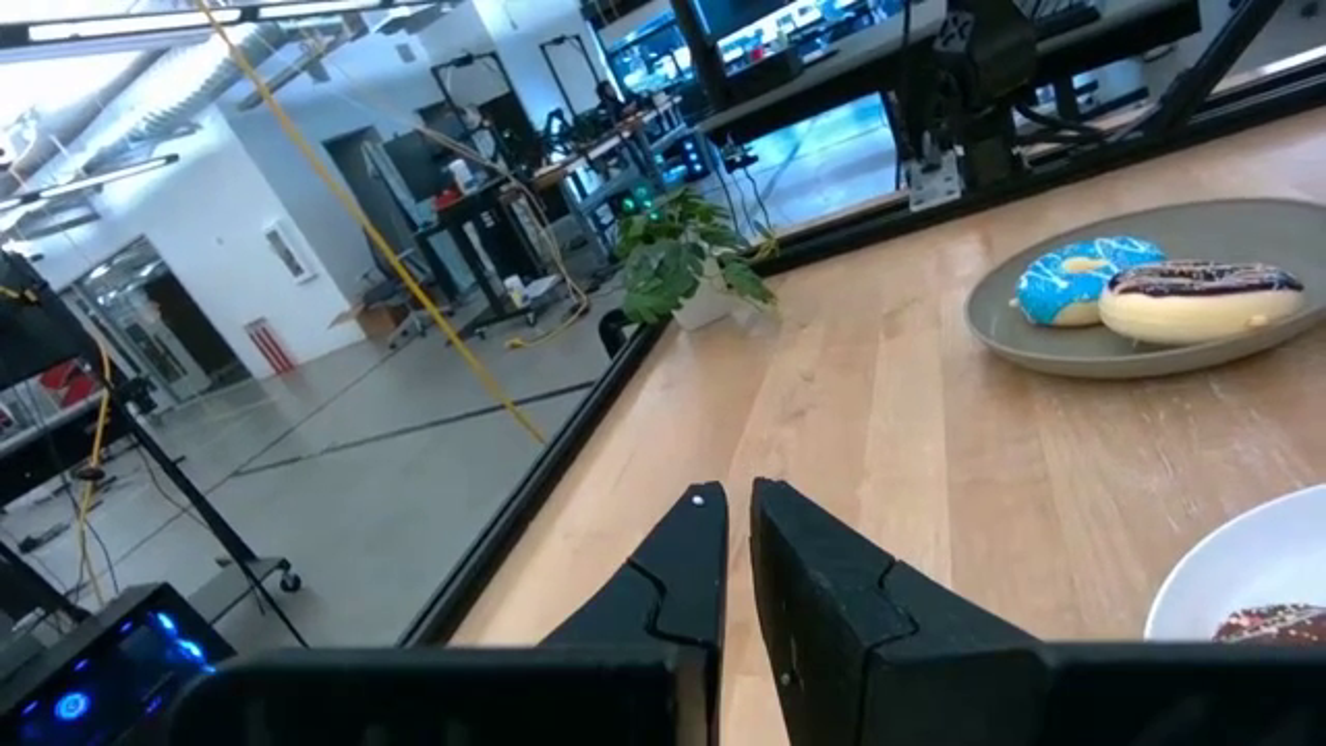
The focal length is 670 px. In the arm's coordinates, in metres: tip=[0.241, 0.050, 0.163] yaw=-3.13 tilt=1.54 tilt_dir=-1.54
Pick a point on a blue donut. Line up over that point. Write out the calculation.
Blue donut: at (1057, 287)
Going straight down, the gripper lands: below the image
Offset right in the image ~ 0.192 m
Offset up in the image ~ 0.306 m
Image right, in the arm's axes = (cos(yaw), sin(yaw)) = (cos(-3.13), sin(-3.13)) = (-1.000, -0.012)
Image up, in the arm's axes = (-sin(yaw), cos(yaw)) = (0.012, -1.000)
Move = offset right * image right + offset up * image up = 0.192 * (-1.000, -0.012) + 0.306 * (0.012, -1.000) = (-0.188, -0.308) m
Goal = tip + move = (0.241, 0.050) + (-0.188, -0.308) = (0.053, -0.258) m
Distance to move = sqrt((-0.188)**2 + (-0.308)**2) = 0.361 m
Lined up before moving (within 0.02 m)? 0.361 >= 0.02, so no
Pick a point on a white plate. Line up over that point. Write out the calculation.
White plate: at (1254, 566)
Going straight down, the gripper lands: below the image
Offset right in the image ~ 0.142 m
Offset up in the image ~ 0.095 m
Image right, in the arm's axes = (cos(yaw), sin(yaw)) = (cos(-3.13), sin(-3.13)) = (-1.000, -0.012)
Image up, in the arm's axes = (-sin(yaw), cos(yaw)) = (0.012, -1.000)
Move = offset right * image right + offset up * image up = 0.142 * (-1.000, -0.012) + 0.095 * (0.012, -1.000) = (-0.141, -0.097) m
Goal = tip + move = (0.241, 0.050) + (-0.141, -0.097) = (0.100, -0.047) m
Distance to move = sqrt((-0.141)**2 + (-0.097)**2) = 0.171 m
Lined up before moving (within 0.02 m)? 0.171 >= 0.02, so no
